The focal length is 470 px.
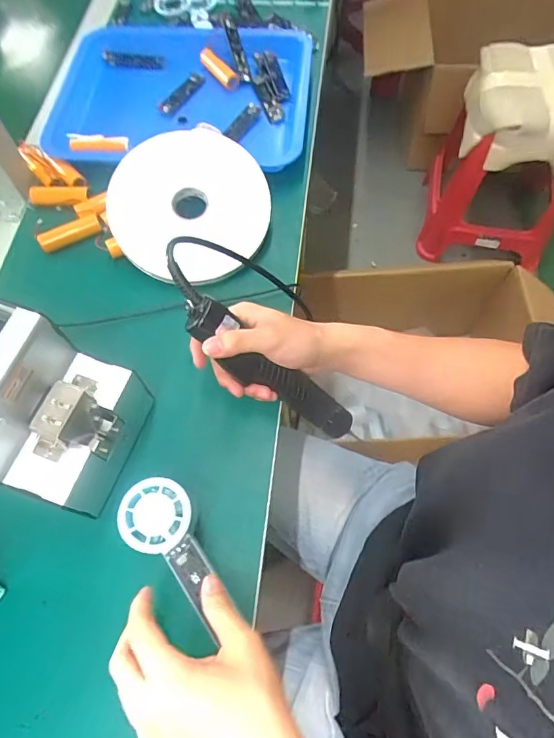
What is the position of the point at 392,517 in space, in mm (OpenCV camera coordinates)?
(129, 166, 530)

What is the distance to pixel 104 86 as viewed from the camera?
0.68m

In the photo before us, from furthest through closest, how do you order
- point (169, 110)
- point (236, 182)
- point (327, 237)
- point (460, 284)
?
point (327, 237), point (460, 284), point (169, 110), point (236, 182)

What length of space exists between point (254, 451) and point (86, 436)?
0.526ft

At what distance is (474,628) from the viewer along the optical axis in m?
0.29

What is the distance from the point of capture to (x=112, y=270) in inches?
21.31

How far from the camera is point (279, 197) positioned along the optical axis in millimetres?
559

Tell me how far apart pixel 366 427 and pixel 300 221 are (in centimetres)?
71.4

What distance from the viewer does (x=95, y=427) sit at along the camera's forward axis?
39.4 centimetres

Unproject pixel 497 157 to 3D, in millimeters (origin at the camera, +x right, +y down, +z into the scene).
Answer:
(520, -500, 1120)

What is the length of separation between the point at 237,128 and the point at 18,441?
19.26 inches

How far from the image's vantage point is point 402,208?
4.852ft

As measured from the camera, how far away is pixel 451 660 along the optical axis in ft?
0.99

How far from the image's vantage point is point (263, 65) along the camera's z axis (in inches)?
26.38

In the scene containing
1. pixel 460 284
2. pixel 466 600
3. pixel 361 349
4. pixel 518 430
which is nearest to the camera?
pixel 466 600

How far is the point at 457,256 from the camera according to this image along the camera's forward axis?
144.1cm

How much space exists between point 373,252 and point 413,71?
506 mm

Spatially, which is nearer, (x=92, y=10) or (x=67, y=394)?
(x=67, y=394)

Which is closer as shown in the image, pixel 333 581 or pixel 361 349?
pixel 361 349

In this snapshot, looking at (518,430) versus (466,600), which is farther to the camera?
(518,430)

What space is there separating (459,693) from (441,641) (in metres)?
0.03

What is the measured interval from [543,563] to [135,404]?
0.35 metres

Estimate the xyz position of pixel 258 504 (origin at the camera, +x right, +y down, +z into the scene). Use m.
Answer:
(-0.018, 0.130, 0.451)
